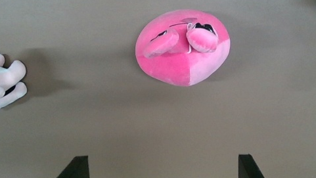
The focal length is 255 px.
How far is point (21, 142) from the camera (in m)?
0.661
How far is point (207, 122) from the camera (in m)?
0.618
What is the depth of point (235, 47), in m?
0.575
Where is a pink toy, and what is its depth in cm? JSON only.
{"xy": [183, 47], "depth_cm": 42.5}
